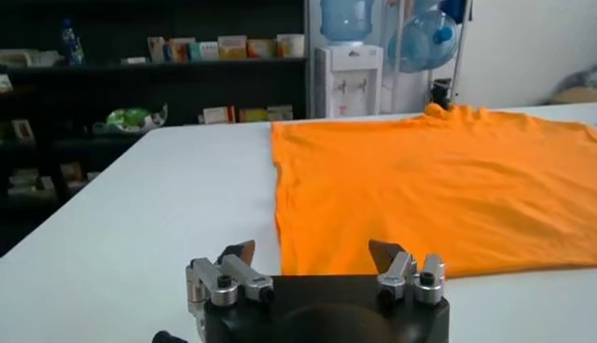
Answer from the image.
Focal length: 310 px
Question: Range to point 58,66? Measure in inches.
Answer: 59.0 in or so.

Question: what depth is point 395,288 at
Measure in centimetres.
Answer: It's roughly 15.4 cm from the lens.

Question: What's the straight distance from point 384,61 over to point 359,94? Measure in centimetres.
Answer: Straight line: 33.8 cm.

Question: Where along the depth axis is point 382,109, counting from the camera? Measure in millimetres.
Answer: Depth: 1960 mm.

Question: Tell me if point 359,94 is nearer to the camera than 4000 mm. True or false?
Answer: True.

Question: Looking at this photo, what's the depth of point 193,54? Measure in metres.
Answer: Close to 1.657 m.

